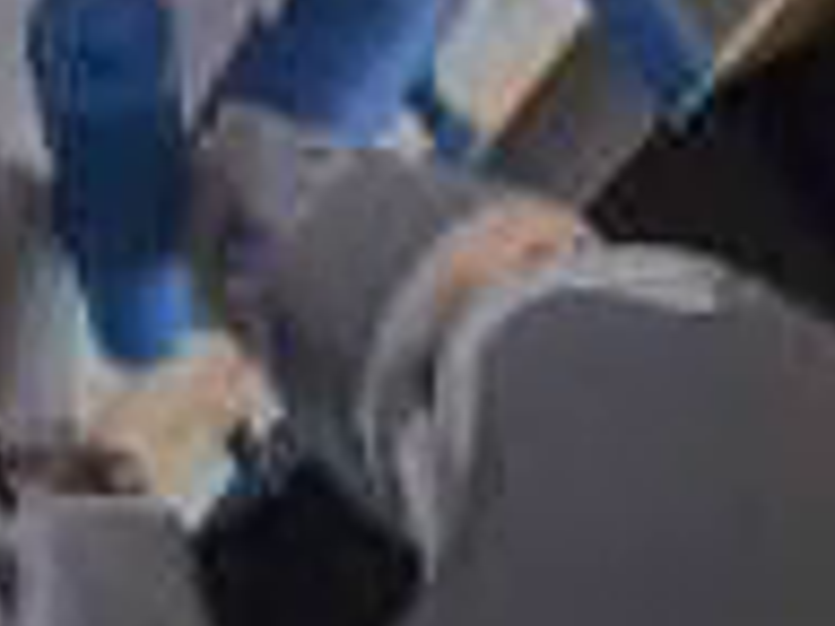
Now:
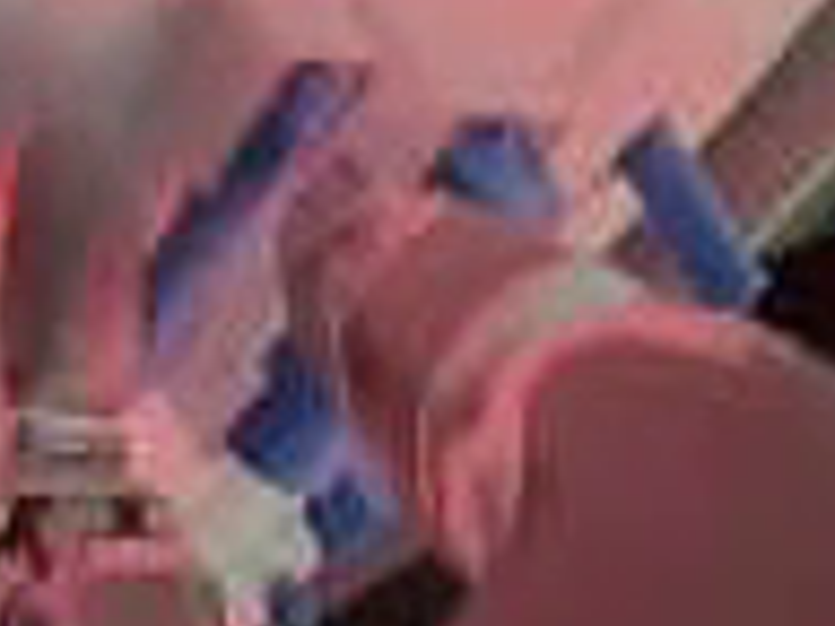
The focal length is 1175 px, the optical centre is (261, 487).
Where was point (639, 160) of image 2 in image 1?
out of view
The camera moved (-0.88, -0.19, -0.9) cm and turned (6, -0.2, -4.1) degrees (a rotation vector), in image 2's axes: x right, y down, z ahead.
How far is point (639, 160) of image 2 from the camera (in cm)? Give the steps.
In image 1: out of view, so can't triangulate
Depth by eye ≈ 26.4 cm
